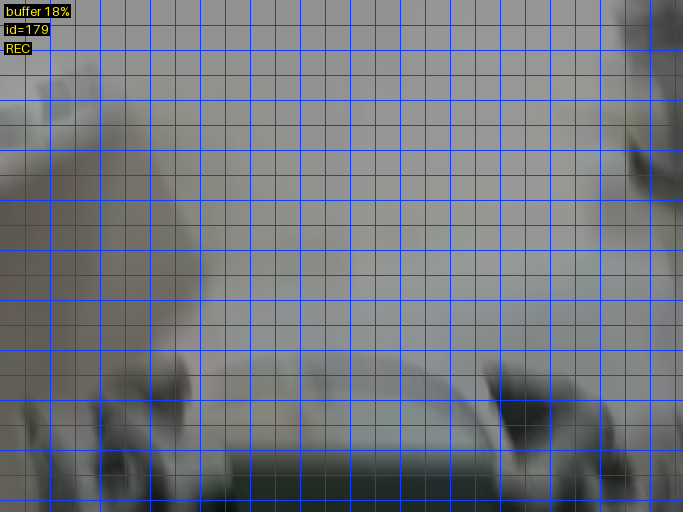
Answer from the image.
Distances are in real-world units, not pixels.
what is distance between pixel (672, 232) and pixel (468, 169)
roughly 41.6 centimetres
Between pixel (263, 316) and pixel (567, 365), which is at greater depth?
pixel (263, 316)
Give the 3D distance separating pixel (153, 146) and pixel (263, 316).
roughly 24.6 centimetres
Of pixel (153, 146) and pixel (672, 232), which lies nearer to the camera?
pixel (672, 232)
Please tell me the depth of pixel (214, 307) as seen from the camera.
roughly 78.1 centimetres
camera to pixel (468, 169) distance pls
roughly 77.8 centimetres
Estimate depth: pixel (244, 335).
roughly 70.0 centimetres
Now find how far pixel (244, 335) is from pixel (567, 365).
roughly 28.9 centimetres
